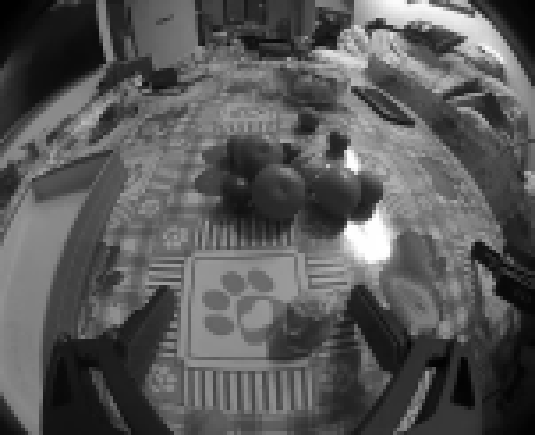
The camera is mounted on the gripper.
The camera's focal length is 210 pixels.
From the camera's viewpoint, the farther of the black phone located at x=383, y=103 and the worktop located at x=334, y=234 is the black phone.
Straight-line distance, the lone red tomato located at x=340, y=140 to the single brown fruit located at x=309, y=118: 5 cm.
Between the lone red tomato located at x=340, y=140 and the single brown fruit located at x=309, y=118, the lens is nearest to the lone red tomato.
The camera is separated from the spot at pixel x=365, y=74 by 45 cm.
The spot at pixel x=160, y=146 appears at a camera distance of 20 cm.
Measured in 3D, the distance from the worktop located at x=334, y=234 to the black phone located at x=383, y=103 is 33 cm.
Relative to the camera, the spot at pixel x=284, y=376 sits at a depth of 9 cm.
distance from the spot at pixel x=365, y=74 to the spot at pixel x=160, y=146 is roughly 64 cm
